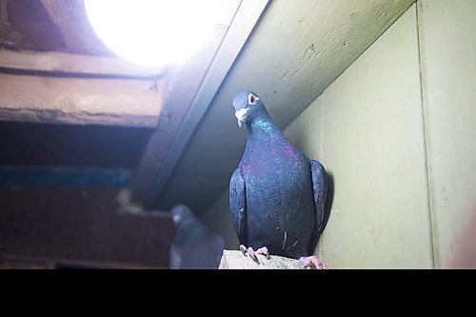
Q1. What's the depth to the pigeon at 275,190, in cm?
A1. Its depth is about 106.5cm.

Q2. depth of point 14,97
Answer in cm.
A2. I'd estimate 126.0cm.

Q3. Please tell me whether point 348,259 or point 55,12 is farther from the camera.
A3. Point 55,12 lies farther out.

